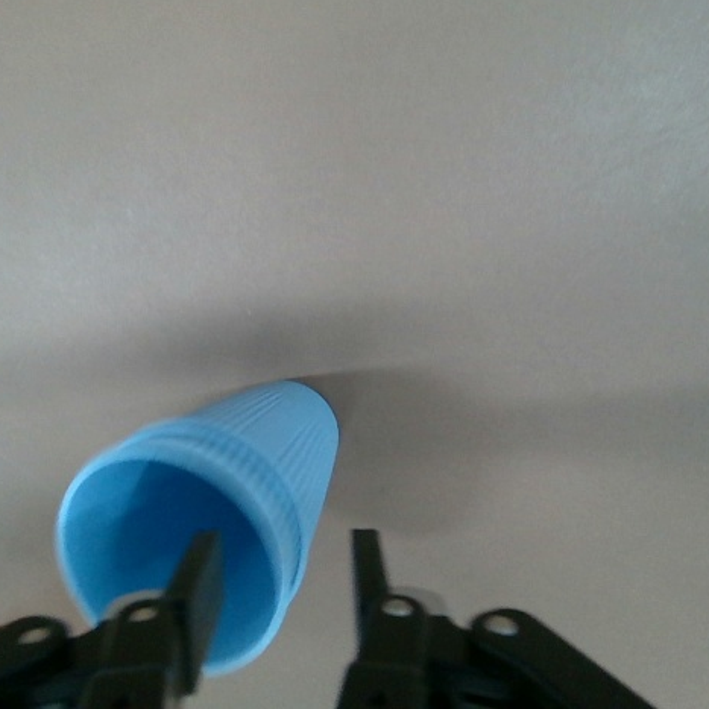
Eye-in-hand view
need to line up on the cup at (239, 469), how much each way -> 13mm to the left, 24mm up
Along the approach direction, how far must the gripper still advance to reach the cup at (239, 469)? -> 7mm
